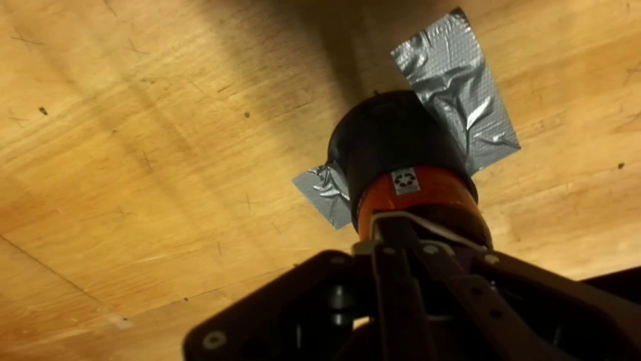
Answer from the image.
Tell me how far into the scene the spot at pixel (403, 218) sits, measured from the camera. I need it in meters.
0.158

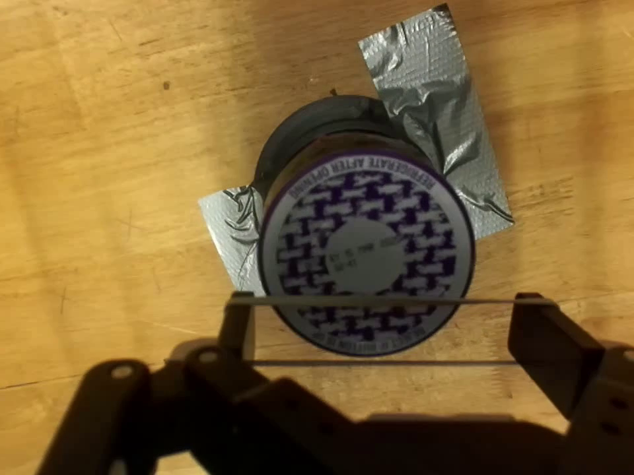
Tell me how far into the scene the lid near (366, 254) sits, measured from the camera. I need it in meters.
0.153

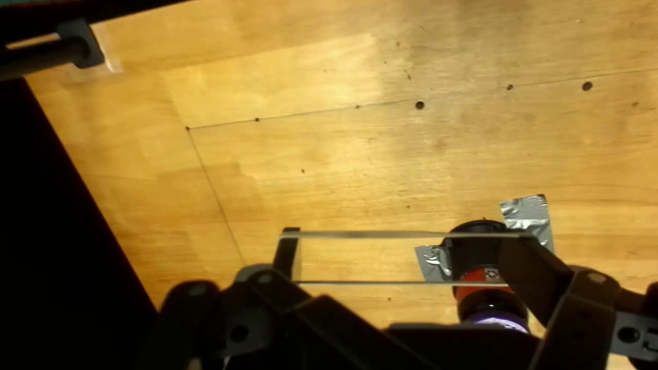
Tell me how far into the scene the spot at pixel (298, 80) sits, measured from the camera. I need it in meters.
0.432

